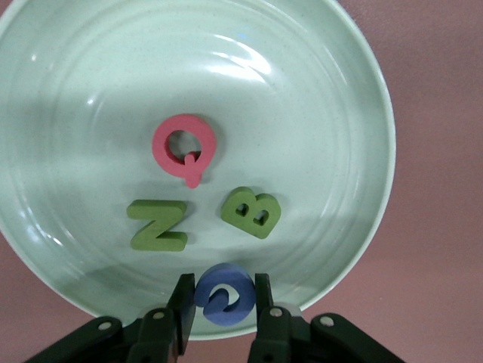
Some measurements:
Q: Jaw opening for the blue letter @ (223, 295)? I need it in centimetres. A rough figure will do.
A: My estimate is 3 cm.
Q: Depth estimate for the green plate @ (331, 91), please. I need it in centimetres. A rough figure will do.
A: I'd say 14 cm.
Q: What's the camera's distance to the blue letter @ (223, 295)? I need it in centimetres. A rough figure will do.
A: The depth is 15 cm.
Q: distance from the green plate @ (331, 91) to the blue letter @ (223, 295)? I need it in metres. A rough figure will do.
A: Somewhere around 0.12 m.
